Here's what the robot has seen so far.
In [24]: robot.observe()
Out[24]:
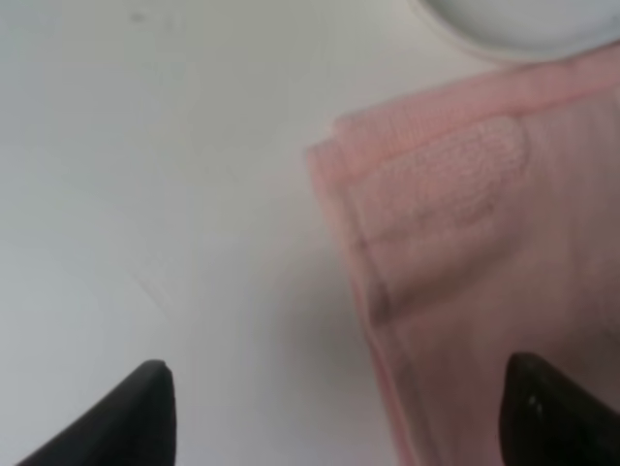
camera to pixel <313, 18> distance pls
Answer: 5.8 inches.
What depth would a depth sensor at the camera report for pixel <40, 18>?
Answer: 5.8 inches.
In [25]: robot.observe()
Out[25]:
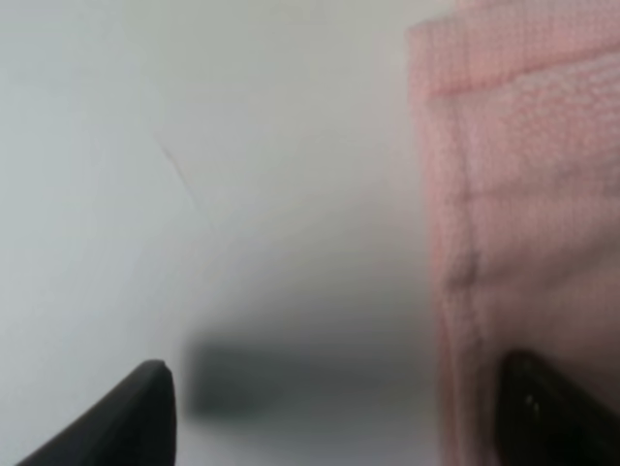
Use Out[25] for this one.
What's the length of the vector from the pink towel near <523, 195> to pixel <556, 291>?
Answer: 0.7 inches.
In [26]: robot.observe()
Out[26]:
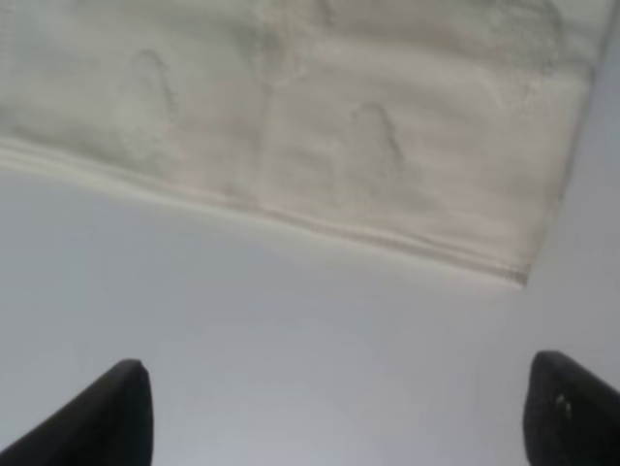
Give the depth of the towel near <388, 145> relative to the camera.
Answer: 9.3 inches.
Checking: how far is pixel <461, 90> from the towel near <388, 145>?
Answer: 1.4 inches.
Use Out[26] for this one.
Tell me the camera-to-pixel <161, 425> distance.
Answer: 9.9 inches.
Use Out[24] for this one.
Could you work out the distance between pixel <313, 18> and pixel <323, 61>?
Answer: 0.4 inches.
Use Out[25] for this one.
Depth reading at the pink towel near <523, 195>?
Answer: 4.0 inches.
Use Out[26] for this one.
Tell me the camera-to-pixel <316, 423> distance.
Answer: 9.7 inches.
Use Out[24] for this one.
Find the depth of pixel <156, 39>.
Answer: 5.7 inches.
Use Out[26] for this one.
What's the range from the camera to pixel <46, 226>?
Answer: 9.4 inches.
